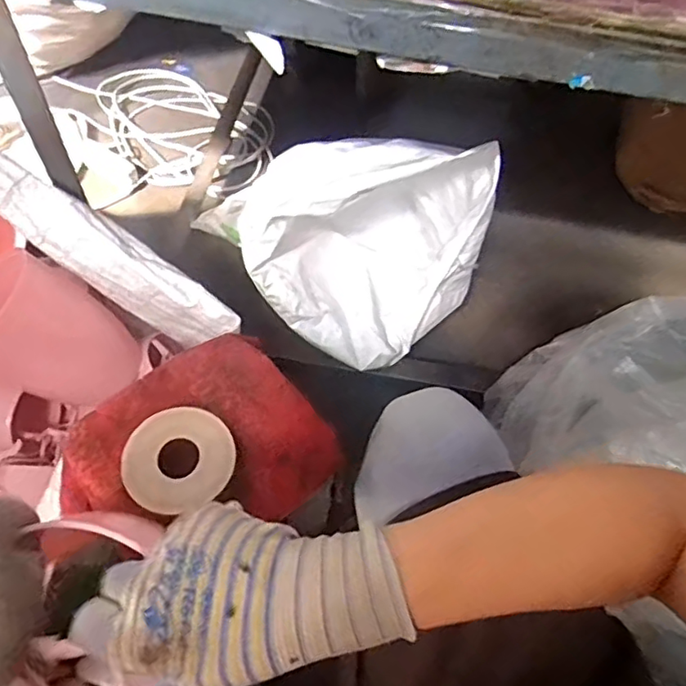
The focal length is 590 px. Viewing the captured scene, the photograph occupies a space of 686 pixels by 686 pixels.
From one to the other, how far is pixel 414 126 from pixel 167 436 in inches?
44.18

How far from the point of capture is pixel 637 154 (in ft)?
4.18

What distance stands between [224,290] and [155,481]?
0.67 metres

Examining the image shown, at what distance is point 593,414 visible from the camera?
30.54 inches

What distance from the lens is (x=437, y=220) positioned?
40.58 inches

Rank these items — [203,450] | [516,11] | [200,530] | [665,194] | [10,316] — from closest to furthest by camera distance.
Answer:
1. [200,530]
2. [516,11]
3. [203,450]
4. [10,316]
5. [665,194]

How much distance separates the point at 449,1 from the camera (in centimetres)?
44.4

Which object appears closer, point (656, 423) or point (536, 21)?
point (536, 21)

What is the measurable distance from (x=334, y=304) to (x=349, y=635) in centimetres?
68.5

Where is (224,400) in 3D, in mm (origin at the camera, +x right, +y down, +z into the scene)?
(-120, 58, 592)

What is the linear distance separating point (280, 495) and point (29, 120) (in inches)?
18.56

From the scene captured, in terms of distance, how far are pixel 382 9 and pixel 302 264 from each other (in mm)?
476

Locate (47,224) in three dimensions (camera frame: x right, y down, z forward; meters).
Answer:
(-0.318, -0.127, 0.629)

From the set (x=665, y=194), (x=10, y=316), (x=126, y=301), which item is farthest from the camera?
(x=665, y=194)

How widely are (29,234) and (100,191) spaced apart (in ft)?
2.24

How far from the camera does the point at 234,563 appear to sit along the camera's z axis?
28.2 cm

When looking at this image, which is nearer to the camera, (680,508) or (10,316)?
(680,508)

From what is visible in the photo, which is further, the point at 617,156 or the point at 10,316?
the point at 617,156

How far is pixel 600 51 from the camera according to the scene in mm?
450

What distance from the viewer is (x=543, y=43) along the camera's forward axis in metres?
0.46

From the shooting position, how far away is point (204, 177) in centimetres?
115.9

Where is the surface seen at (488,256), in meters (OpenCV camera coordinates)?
(0.313, -0.187, 1.264)

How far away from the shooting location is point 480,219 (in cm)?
83.4
